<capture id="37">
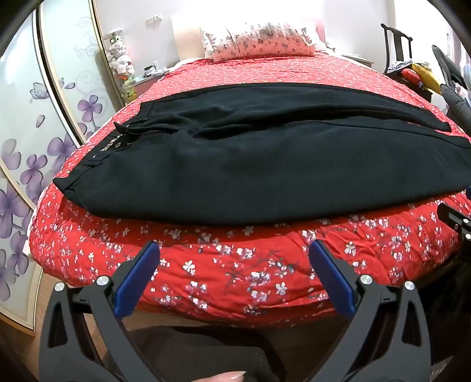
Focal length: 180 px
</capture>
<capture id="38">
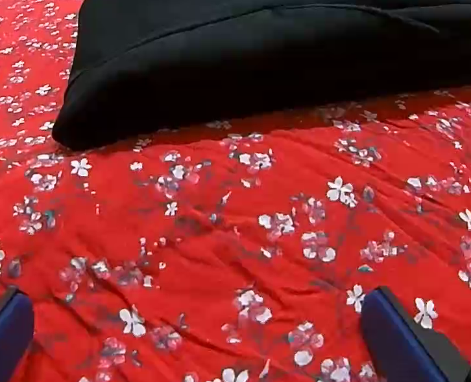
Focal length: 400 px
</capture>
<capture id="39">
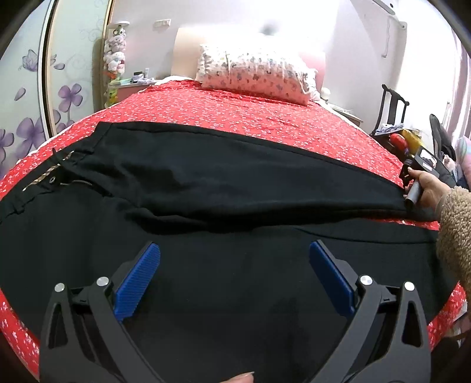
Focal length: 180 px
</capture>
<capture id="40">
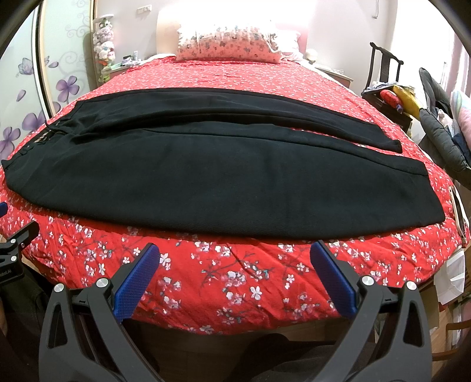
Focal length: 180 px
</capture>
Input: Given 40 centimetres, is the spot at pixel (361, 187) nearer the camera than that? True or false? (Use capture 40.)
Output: True
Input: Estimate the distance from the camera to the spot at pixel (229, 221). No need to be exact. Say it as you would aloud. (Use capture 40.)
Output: Fourteen centimetres
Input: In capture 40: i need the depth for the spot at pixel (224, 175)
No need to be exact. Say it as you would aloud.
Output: Eighteen centimetres
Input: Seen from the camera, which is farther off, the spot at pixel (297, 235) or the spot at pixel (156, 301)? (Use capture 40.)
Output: The spot at pixel (297, 235)
